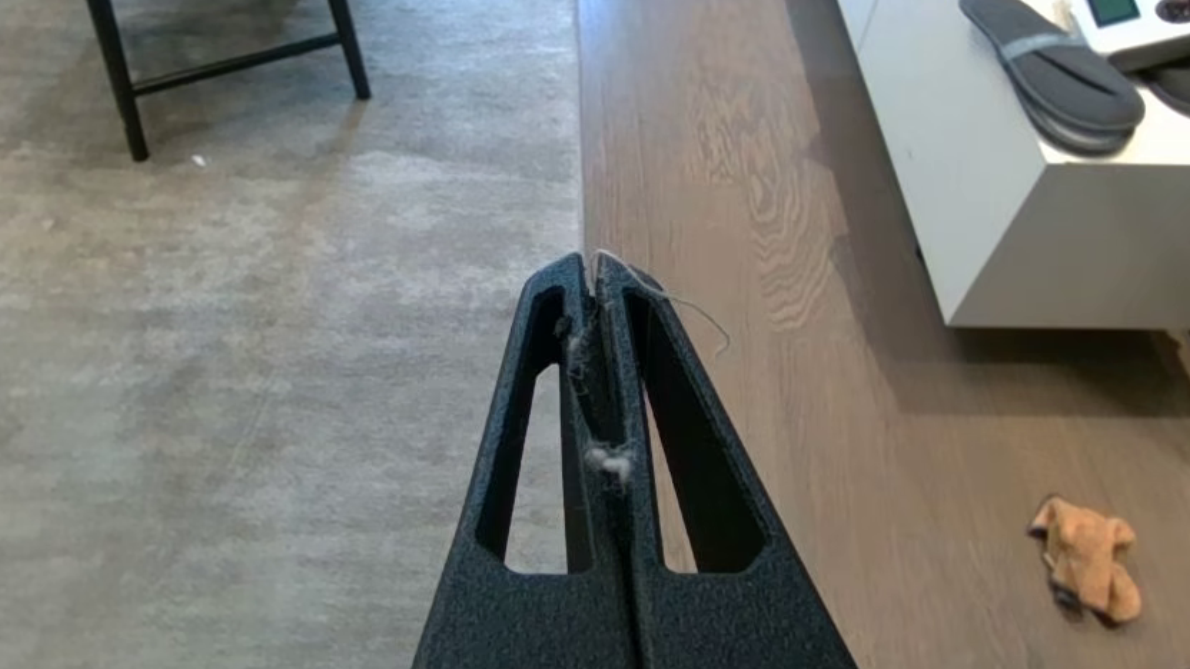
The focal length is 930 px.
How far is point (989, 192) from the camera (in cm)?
111.9
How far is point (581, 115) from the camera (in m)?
1.649
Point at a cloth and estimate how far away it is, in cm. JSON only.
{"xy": [1087, 556], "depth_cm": 108.9}
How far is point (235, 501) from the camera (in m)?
1.199
